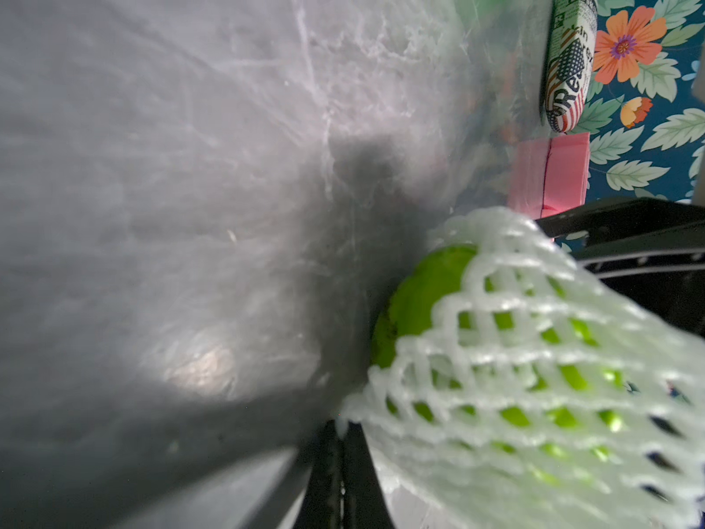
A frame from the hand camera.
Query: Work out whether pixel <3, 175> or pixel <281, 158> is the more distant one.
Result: Pixel <281, 158>
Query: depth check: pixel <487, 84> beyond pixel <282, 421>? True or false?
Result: True
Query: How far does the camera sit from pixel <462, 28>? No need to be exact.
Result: About 0.15 metres
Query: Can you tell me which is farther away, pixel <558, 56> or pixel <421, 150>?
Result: Pixel <558, 56>
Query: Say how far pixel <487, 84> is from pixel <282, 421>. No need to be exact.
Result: About 0.21 metres
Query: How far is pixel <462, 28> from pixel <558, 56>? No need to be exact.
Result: About 0.25 metres
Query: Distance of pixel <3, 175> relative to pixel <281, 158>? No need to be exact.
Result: About 0.05 metres
